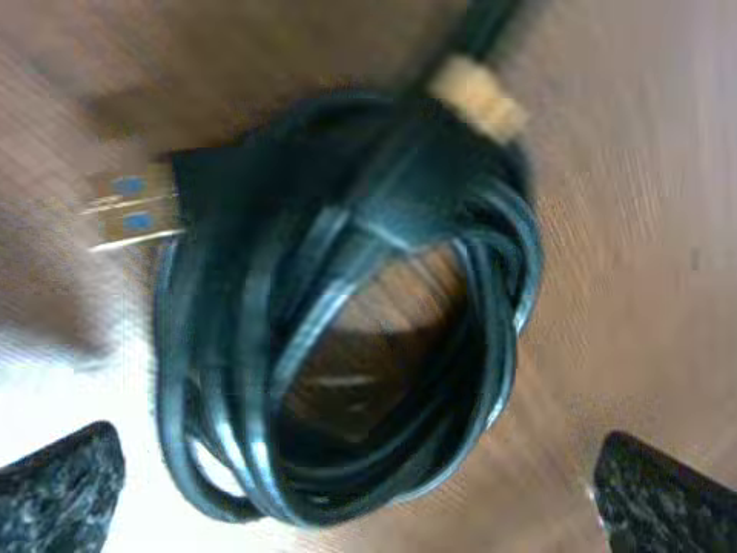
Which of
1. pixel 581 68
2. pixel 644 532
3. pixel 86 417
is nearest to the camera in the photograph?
pixel 644 532

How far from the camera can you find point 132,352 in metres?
0.11

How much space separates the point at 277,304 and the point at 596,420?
0.697 feet

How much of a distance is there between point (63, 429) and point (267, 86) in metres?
0.09

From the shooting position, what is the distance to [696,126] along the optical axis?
18.3cm

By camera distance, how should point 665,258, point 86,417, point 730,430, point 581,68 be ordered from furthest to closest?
1. point 730,430
2. point 665,258
3. point 581,68
4. point 86,417

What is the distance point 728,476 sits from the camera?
1.452 ft

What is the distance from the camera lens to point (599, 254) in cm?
18.5

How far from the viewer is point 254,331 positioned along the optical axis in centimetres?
8.9

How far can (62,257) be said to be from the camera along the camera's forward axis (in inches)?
3.72

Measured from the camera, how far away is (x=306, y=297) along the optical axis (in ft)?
0.30

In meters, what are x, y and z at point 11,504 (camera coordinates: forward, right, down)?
(0.066, -0.047, 0.030)

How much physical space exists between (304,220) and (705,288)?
0.24 m

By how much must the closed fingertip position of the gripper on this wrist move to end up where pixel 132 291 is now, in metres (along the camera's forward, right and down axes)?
(0.009, -0.049, -0.031)

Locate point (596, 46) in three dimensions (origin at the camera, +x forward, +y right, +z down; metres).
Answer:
(0.141, 0.065, -0.065)

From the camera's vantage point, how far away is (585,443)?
25.1 centimetres

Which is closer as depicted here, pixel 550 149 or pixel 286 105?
pixel 286 105

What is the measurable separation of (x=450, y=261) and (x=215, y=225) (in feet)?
0.25

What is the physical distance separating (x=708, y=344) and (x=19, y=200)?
1.064ft

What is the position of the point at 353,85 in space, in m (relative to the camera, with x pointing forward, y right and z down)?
(0.110, -0.003, -0.042)

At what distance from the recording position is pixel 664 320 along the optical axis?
0.779ft

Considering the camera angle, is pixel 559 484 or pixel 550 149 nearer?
pixel 550 149

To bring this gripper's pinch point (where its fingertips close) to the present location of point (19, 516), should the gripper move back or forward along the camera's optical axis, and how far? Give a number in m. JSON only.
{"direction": "back", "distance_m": 0.028}

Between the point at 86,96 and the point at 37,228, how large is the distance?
0.03 metres

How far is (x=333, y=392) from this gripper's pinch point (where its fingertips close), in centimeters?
5.1

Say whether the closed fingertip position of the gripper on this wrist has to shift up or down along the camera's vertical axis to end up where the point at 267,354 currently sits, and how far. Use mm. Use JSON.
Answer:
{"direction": "up", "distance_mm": 20}

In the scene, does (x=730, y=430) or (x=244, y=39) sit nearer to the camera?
(x=244, y=39)
